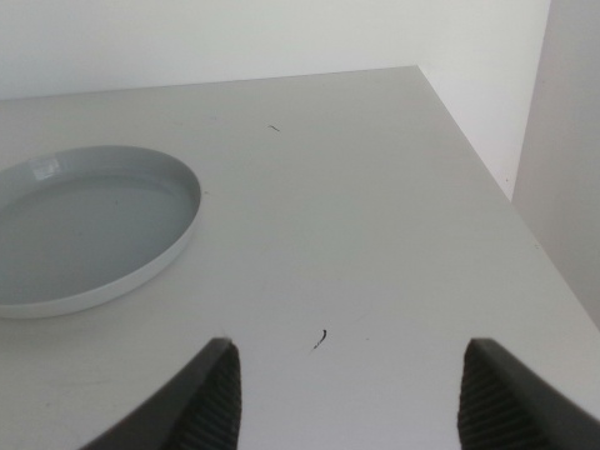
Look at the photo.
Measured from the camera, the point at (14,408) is 30 cm away.
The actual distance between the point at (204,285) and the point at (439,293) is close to 15 cm.
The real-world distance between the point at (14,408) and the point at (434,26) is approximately 52 cm.
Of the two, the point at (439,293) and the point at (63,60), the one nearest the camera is the point at (439,293).
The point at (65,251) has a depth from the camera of 40 cm.
